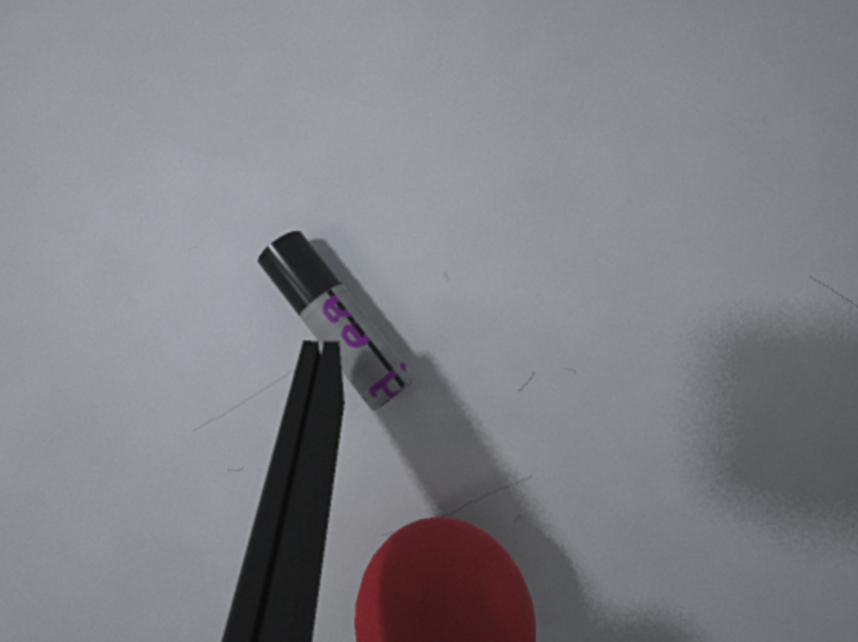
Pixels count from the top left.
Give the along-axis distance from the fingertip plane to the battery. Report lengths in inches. approximately 0.6 inches
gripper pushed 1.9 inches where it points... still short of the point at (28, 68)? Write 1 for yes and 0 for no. 1
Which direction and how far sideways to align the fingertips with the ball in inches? right 1.0 inches
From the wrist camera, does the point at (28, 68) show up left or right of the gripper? left
